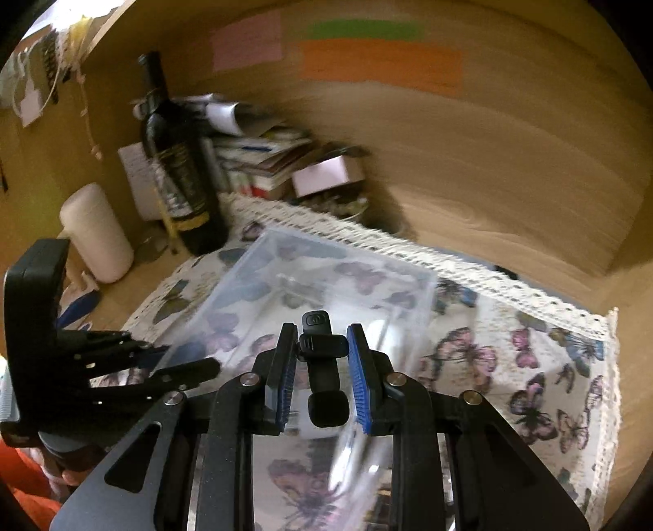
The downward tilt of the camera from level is 48°.
